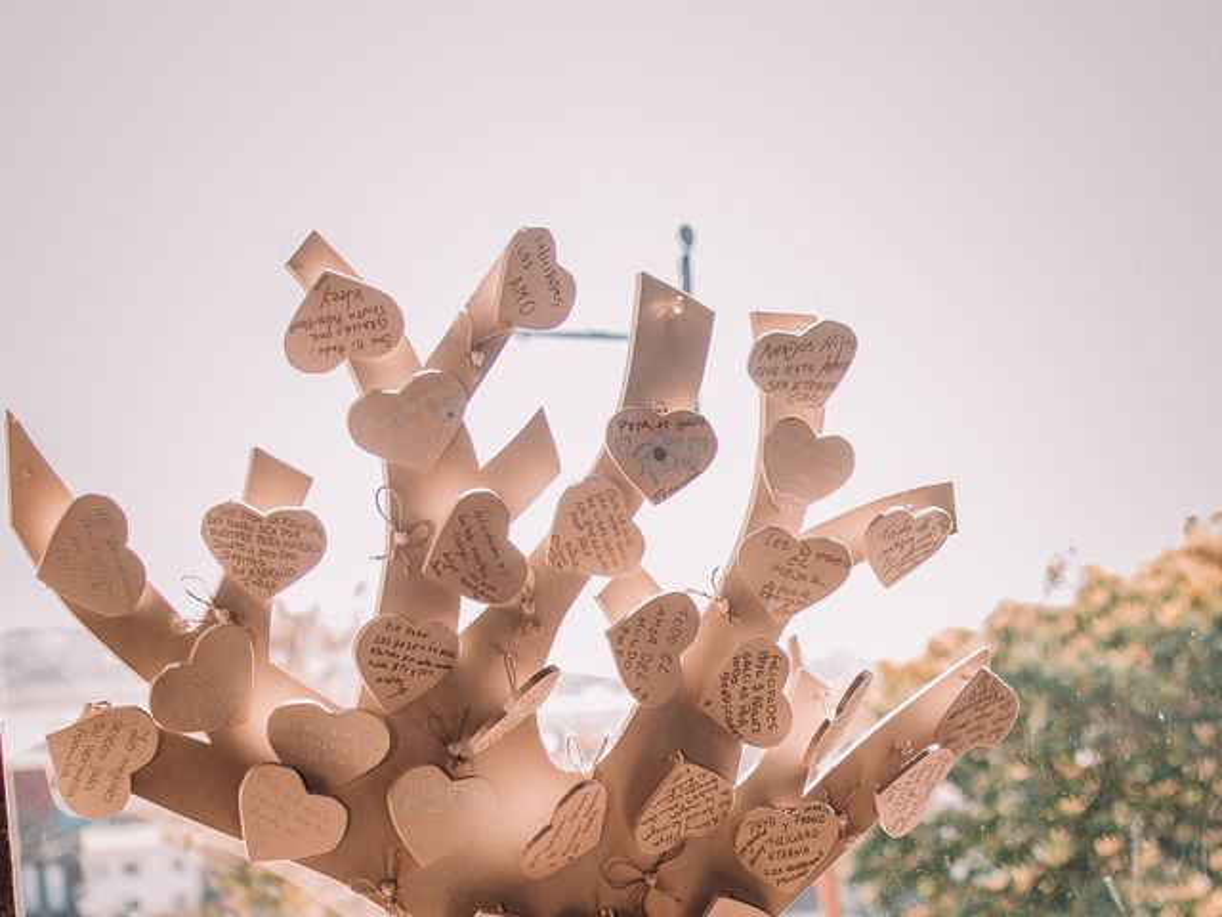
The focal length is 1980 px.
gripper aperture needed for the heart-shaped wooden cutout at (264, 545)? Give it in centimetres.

6.0 centimetres

